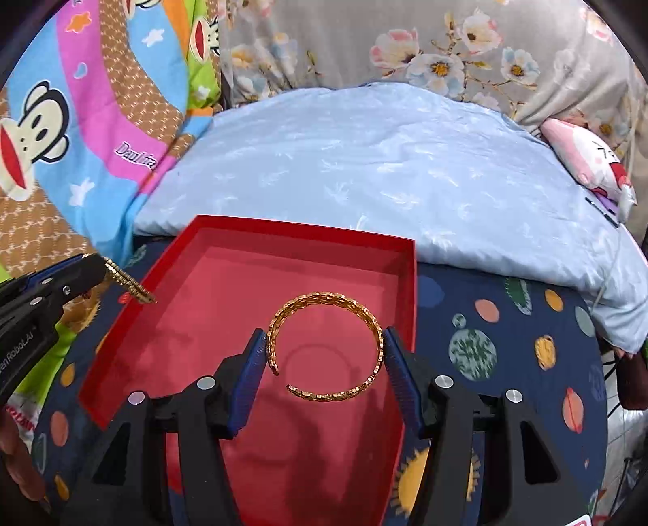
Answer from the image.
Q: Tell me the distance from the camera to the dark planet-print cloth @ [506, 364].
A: 7.0 inches.
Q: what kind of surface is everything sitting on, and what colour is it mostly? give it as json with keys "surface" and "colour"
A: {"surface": "patterned cloth", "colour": "dark blue"}
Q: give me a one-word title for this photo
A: bangle
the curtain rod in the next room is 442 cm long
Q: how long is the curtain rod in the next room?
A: 442 cm
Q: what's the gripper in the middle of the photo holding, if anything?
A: a gold twisted ring or bangle
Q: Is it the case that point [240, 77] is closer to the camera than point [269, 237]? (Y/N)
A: N.
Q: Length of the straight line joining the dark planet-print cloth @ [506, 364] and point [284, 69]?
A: 42.8 inches.
